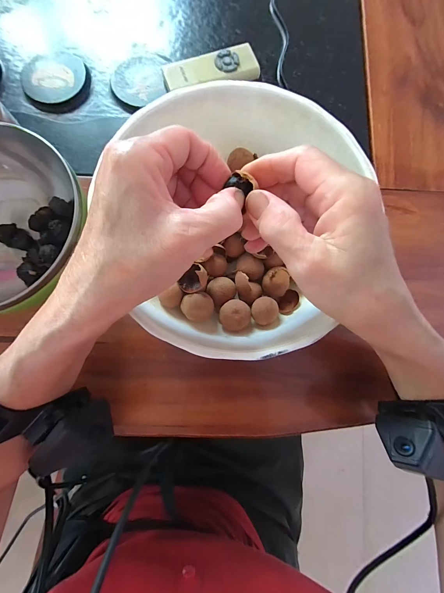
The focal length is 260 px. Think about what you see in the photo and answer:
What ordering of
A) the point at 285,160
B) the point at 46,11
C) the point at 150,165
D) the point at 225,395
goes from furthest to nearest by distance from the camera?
the point at 46,11 > the point at 225,395 > the point at 285,160 > the point at 150,165

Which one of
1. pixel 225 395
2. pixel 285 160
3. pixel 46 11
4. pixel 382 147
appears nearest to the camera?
pixel 285 160

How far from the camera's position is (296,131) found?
233 mm

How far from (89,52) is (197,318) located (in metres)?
0.366

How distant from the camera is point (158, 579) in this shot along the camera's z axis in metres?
0.241

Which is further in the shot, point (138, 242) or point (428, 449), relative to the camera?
point (428, 449)

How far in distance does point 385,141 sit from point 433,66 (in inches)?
5.55

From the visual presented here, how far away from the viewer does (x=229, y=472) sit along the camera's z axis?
39.9 centimetres

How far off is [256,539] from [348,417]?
0.250 meters

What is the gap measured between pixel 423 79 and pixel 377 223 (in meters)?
0.354

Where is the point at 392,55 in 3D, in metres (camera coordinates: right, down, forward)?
(0.213, -0.301, 0.328)

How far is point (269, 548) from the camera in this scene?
1.211 feet

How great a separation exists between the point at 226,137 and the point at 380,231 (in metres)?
0.192

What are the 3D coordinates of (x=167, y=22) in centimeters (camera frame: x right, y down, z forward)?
(-7.1, -35.6, 34.1)

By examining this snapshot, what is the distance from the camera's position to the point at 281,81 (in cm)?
31.9

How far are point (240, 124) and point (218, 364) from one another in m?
0.226

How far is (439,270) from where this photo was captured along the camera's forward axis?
10.86 inches

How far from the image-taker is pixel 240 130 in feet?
0.817

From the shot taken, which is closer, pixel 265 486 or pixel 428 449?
pixel 428 449

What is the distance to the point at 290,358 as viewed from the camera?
25.7 centimetres

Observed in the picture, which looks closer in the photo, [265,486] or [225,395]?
[225,395]

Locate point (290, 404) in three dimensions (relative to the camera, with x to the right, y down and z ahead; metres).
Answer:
(0.066, 0.103, 0.250)

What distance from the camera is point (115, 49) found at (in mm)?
328
